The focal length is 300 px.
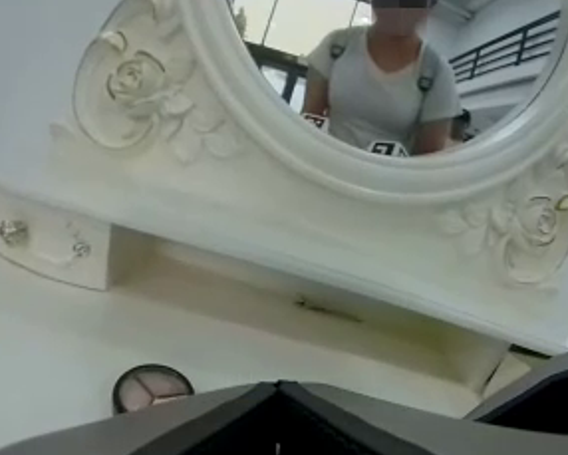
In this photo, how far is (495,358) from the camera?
26.2 centimetres

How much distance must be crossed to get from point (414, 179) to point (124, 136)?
0.321 metres

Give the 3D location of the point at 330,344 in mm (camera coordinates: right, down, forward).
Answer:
(48, 120, 293)

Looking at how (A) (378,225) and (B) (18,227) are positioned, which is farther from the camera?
(A) (378,225)

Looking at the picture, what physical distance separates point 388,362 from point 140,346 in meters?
0.240

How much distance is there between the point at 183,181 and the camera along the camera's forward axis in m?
0.324

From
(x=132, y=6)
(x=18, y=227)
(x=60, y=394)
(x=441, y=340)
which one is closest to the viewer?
(x=60, y=394)

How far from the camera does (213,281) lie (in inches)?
13.07

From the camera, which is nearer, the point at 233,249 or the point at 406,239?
the point at 233,249

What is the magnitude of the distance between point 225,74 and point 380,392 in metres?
0.338

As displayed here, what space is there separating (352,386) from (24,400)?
0.244 m

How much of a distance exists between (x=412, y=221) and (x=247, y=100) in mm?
224

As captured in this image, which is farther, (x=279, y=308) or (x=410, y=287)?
(x=279, y=308)

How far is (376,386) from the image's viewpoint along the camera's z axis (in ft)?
0.819

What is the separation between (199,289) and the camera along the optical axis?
30.9 cm

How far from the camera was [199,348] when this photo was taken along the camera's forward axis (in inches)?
9.04

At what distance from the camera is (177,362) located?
20.8cm

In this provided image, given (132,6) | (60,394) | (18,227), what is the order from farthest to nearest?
(132,6) > (18,227) > (60,394)

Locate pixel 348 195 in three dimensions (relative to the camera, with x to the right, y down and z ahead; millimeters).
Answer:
(69, -34, 319)

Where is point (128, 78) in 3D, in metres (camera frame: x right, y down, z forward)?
(-0.163, -0.157, 0.276)

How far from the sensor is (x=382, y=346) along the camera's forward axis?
31.5 cm

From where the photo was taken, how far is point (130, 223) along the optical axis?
209 mm

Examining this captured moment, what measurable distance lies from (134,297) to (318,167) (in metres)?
0.222
